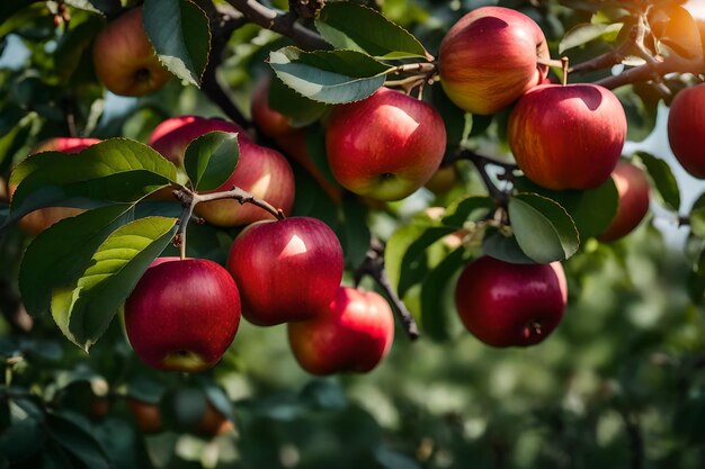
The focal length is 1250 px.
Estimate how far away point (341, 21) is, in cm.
86.9
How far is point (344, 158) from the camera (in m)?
0.863
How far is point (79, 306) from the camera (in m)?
0.753
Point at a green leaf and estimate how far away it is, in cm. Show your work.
Location: (89, 177)
Opposite edges: (11, 183), (172, 164)
Size in pixels = sqrt((172 - 11)**2 + (183 - 164)**2) = 162 px
True size ~ 10.0 cm
Distance = focal length * true size / size in pixels = 1250 * 10.0 / 162 = 77.2 cm
